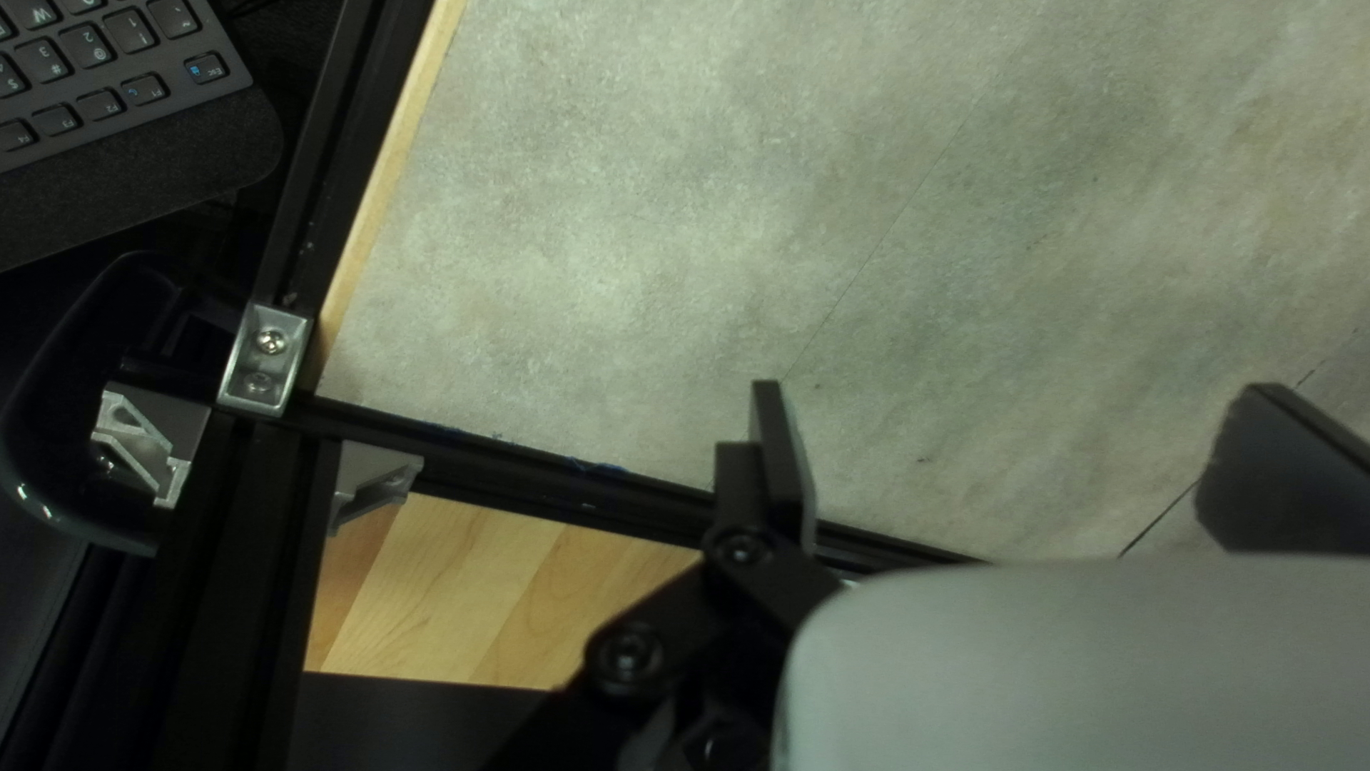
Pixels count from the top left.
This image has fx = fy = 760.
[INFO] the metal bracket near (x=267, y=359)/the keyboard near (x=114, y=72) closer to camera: The metal bracket
